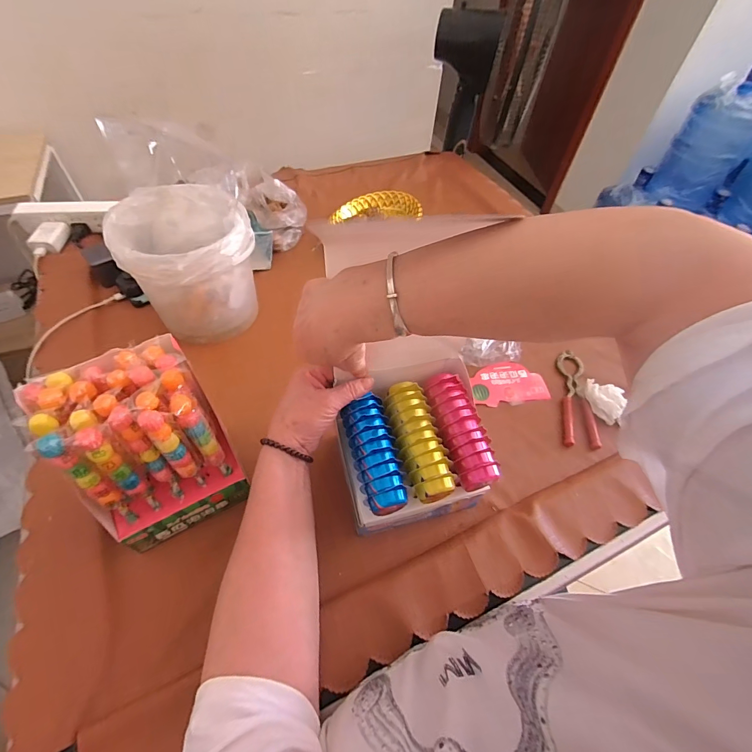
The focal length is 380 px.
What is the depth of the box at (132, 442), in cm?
38.3
